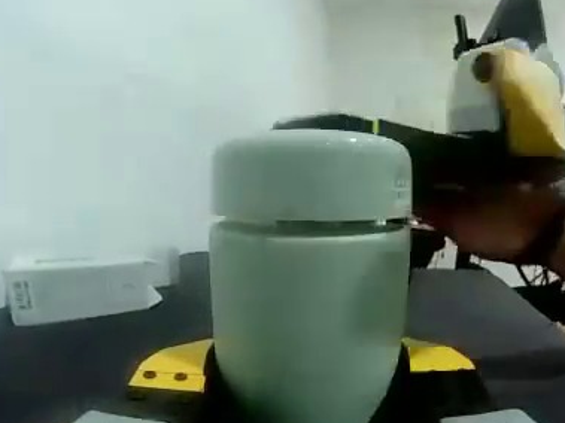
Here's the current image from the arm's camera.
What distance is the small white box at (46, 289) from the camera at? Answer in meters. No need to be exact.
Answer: Depth: 0.25 meters.
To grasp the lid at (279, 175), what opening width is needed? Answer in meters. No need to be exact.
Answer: I'd estimate 0.02 meters.
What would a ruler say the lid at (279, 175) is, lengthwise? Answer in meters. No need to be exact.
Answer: Estimated 0.05 meters.
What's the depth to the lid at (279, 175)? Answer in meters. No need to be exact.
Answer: The depth is 0.07 meters.
